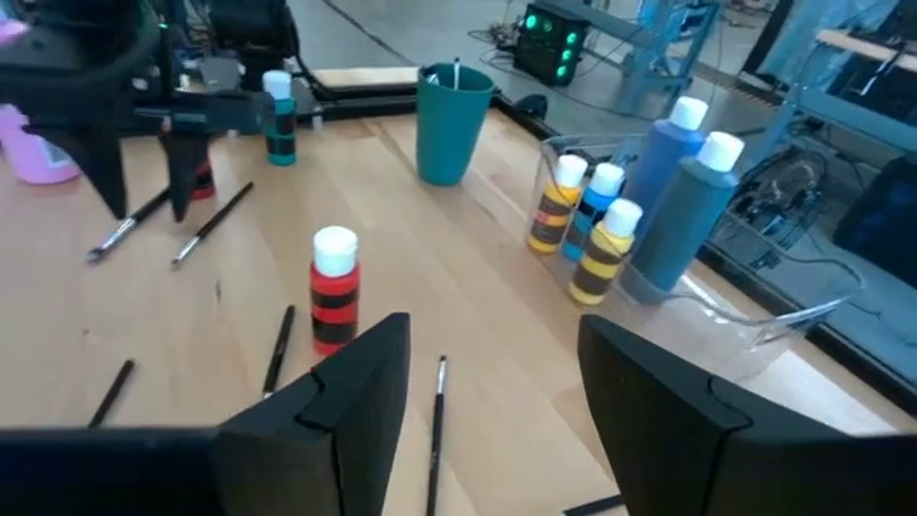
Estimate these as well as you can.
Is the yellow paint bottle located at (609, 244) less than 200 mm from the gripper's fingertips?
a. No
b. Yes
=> a.
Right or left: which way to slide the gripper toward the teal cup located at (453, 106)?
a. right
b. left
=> b.
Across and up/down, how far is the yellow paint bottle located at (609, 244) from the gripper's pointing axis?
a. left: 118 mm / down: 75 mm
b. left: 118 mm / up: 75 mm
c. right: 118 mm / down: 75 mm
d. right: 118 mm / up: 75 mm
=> c.
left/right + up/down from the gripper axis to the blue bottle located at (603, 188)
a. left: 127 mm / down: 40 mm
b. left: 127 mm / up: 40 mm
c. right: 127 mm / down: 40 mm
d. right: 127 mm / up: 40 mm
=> c.
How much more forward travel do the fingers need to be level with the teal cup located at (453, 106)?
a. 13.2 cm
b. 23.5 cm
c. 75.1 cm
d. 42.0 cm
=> d.
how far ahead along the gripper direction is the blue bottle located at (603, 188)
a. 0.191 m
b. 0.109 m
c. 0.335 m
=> c.
